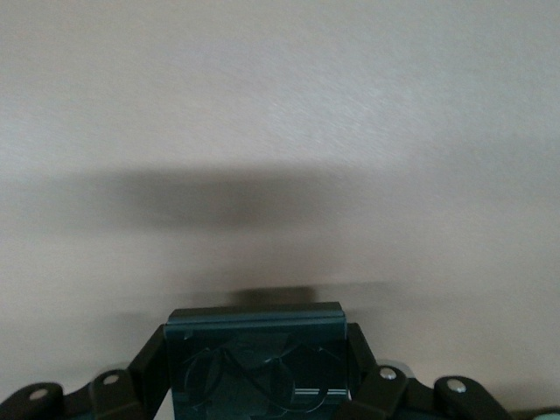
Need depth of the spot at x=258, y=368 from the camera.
The depth is 13.5 centimetres.
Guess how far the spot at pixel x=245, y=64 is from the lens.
Close to 15.2 centimetres.
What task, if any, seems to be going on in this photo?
No clear task is visible
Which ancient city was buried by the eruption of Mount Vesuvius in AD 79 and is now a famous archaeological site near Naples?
Pompeii
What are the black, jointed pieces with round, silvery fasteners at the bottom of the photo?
They appear to be parts of the gripper that the camera is mounted on.
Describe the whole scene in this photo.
A plain, pale surface fills most of the view, with soft grey shadows across its middle. At the bottom edge, a dark, glossy panel sits between black jointed parts with round metal fasteners, which look like part of a gripper.
